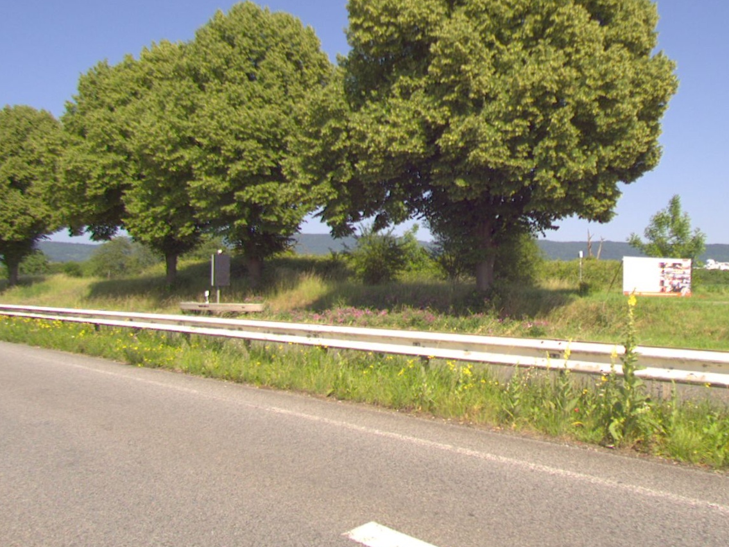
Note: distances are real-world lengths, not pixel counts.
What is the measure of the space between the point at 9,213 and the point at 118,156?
28.9 metres

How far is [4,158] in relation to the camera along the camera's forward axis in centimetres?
6307

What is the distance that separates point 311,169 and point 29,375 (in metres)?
16.1

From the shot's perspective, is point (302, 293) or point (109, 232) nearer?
point (302, 293)

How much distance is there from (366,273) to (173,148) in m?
13.9

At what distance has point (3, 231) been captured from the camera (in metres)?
60.8

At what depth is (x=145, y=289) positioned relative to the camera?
48068 mm

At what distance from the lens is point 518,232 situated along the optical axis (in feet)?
80.8

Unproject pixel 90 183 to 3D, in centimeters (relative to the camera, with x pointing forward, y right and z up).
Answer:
(3852, -1548, 498)

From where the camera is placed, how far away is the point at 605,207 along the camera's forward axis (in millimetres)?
20068

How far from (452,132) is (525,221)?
6.43 meters

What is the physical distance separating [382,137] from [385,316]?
21.6 feet

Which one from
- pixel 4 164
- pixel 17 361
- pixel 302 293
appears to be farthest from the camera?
pixel 4 164

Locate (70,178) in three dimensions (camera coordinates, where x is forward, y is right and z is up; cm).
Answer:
(3904, -1677, 533)

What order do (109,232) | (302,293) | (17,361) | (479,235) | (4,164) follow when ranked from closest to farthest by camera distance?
(17,361)
(479,235)
(302,293)
(109,232)
(4,164)

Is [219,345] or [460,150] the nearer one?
[219,345]

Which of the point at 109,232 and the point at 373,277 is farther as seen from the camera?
the point at 109,232

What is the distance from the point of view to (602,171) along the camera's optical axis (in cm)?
1933

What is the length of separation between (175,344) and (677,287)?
24404 mm

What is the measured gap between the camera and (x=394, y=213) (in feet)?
81.9

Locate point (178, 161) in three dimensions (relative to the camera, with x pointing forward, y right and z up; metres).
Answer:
(33.13, -9.16, 5.44)

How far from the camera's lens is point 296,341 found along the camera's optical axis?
949 centimetres

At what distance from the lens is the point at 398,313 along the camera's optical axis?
2753cm
